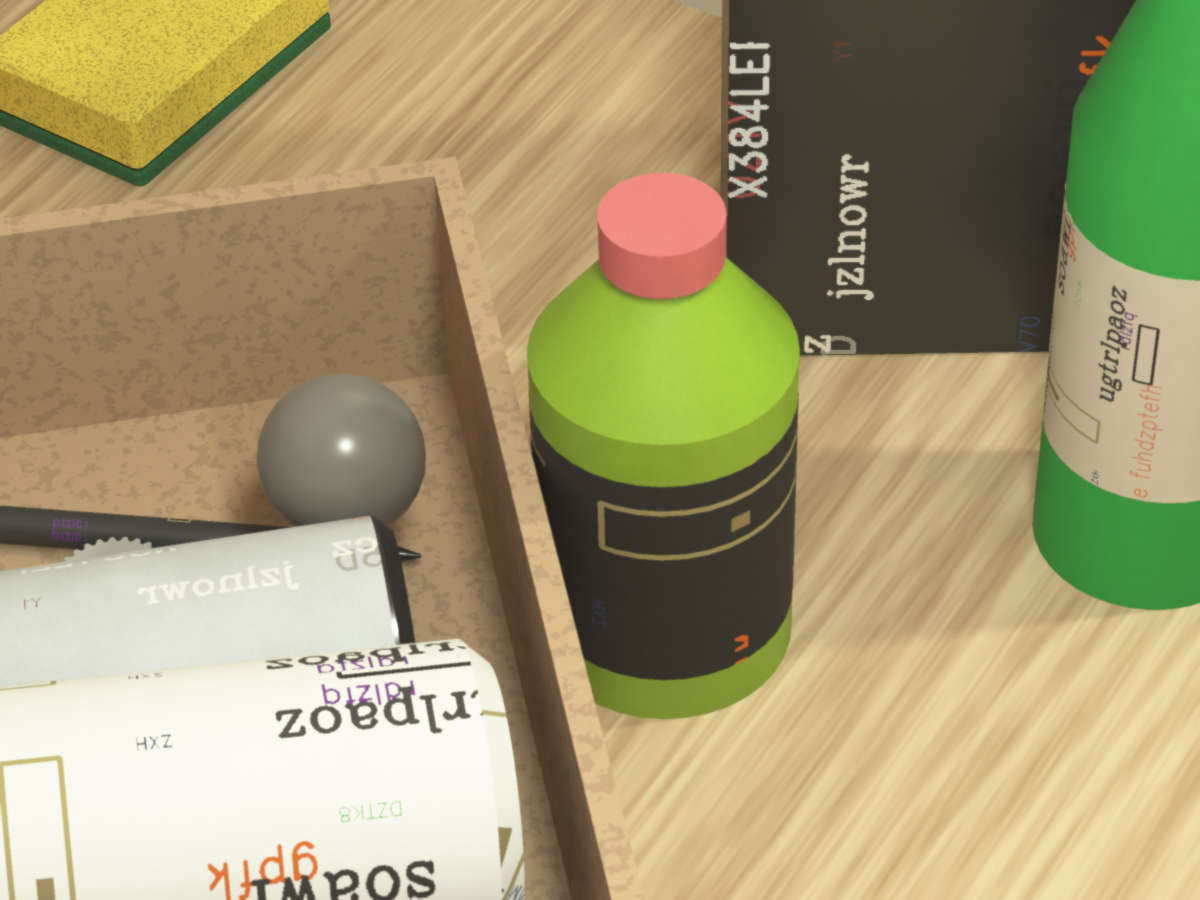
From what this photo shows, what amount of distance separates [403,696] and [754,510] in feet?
0.385

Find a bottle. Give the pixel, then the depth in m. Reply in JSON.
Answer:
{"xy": [669, 455], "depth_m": 0.785}

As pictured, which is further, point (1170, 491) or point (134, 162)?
point (134, 162)

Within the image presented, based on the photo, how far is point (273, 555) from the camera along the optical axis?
0.800 m

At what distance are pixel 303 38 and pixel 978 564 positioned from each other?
0.299m

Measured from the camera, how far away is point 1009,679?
85.8cm

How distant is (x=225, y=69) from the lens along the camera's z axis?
3.339 ft

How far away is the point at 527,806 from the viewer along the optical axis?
0.827 meters

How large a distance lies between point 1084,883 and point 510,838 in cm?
16.2

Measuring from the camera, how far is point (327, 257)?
903 millimetres

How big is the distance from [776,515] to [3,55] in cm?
32.4

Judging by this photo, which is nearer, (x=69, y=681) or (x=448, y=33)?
(x=69, y=681)

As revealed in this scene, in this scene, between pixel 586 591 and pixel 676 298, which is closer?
pixel 676 298

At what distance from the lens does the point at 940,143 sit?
89.2 cm

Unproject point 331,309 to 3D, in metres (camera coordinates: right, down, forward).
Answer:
(-0.074, -0.039, 0.916)

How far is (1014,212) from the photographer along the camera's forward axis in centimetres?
90.9

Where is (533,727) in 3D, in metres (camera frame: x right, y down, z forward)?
(-0.017, 0.070, 0.839)

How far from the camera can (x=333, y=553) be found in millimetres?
799
